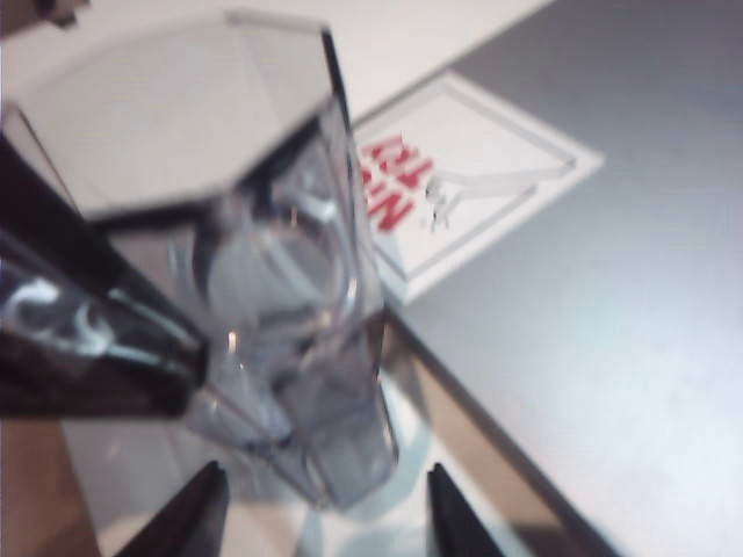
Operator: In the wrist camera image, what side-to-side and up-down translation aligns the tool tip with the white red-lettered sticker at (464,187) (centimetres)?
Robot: right by 3.9 centimetres / up by 0.7 centimetres
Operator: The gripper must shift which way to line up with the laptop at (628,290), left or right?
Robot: right
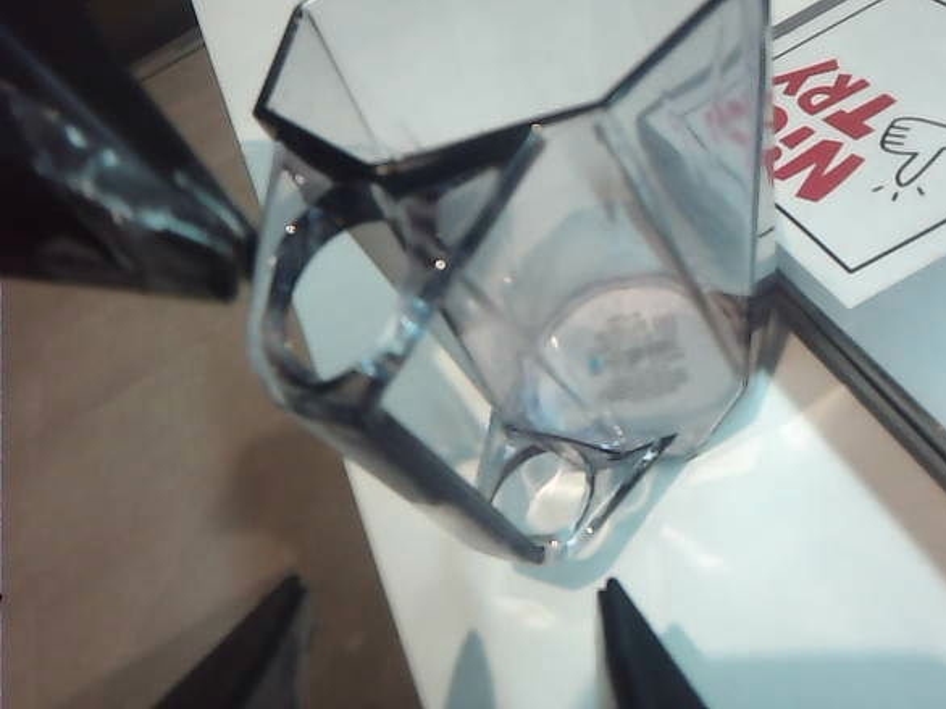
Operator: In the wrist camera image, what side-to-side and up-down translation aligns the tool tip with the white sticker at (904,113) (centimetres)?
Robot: right by 9.9 centimetres / up by 3.0 centimetres
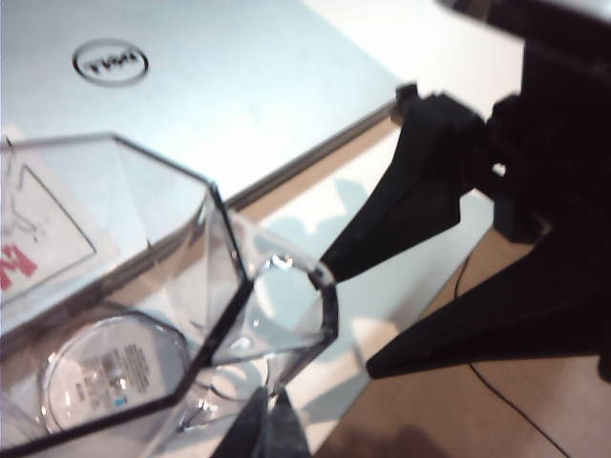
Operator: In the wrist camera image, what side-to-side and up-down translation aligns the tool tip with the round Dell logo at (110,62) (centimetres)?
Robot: left by 10.9 centimetres / up by 4.2 centimetres
